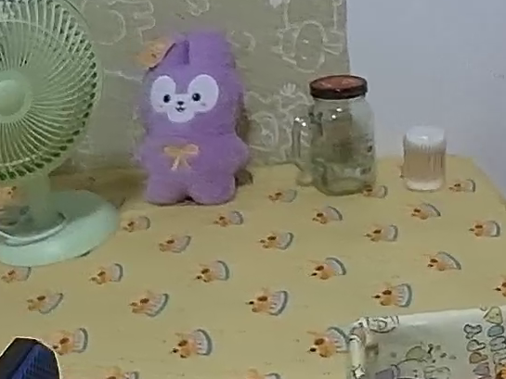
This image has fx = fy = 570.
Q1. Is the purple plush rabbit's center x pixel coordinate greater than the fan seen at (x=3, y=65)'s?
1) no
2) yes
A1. 2

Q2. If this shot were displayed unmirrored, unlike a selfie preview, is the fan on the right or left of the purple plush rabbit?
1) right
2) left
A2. 2

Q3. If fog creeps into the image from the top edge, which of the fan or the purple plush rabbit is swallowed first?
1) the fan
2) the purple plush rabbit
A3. 1

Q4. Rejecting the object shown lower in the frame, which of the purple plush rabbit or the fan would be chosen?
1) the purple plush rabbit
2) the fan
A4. 2

